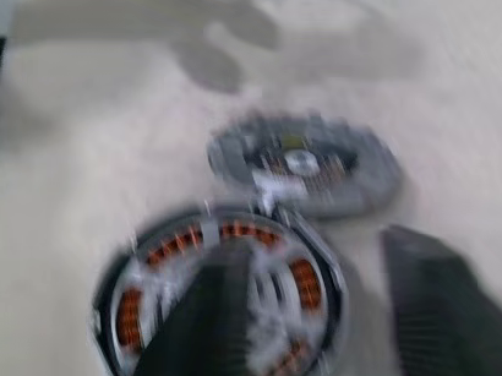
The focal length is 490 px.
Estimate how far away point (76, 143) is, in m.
0.281
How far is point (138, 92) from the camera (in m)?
0.308
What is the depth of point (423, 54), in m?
0.324
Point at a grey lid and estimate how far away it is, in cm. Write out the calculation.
Position in the image: (321, 168)
Opposite edges: (213, 139), (397, 188)
Apparent size = sqrt((397 - 213)^2 + (188 - 139)^2) = 190 px
Actual size: about 10.0 cm
Depth = focal length * actual size / apparent size = 490 * 10.0 / 190 = 25.8 cm
